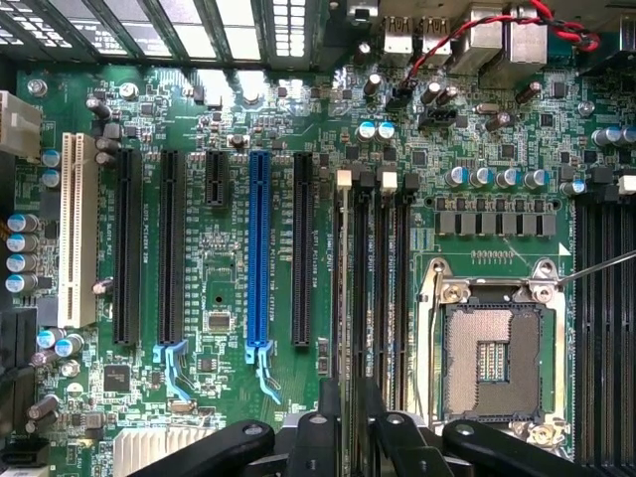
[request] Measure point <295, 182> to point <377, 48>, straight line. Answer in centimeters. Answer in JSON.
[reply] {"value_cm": 7.7}
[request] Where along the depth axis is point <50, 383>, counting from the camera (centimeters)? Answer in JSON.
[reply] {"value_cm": 18.3}
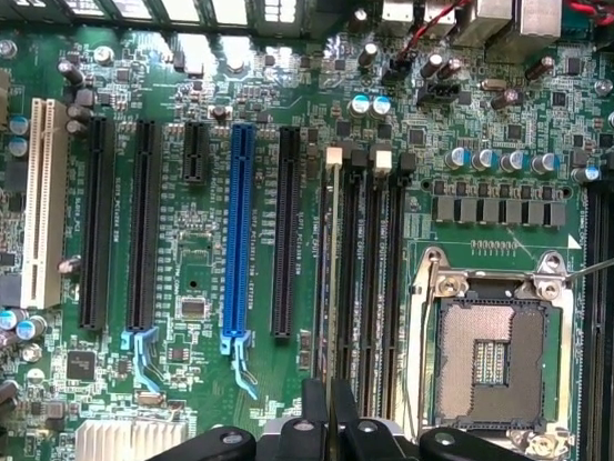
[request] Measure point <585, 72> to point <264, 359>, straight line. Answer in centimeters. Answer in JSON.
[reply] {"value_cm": 20.1}
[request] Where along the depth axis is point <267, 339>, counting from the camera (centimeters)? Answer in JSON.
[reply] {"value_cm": 19.6}
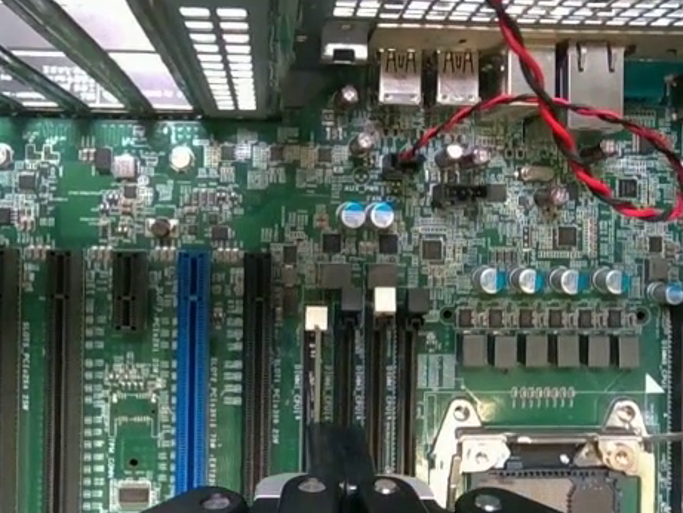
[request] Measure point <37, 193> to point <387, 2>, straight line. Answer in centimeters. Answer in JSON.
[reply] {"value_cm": 12.4}
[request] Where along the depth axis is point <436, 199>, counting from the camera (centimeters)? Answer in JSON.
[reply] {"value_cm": 19.3}
